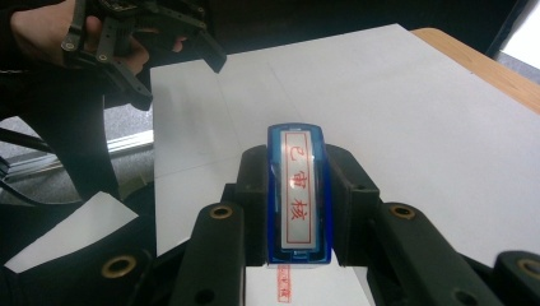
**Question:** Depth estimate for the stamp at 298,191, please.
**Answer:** That's 8.5 centimetres.

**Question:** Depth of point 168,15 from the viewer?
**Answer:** I'd estimate 25.9 centimetres.

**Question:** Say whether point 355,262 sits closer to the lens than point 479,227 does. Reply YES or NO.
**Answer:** YES

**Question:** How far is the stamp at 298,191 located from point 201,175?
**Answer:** Around 25.5 centimetres.

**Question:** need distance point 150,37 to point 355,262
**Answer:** ~28.7 centimetres

